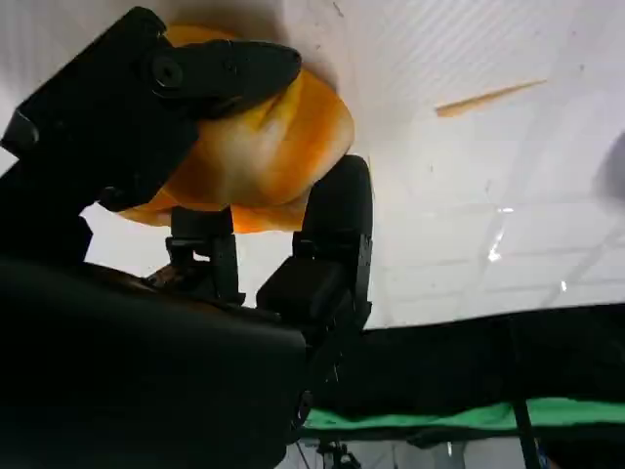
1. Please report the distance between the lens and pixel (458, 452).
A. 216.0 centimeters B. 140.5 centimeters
B
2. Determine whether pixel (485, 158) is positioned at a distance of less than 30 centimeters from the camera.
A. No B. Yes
B
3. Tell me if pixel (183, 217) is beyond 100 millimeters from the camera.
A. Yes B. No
A
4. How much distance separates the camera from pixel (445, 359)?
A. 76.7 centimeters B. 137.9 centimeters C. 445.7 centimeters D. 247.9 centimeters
A
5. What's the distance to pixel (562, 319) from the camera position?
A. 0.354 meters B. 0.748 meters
B
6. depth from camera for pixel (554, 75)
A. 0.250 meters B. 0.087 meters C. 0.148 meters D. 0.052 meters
C
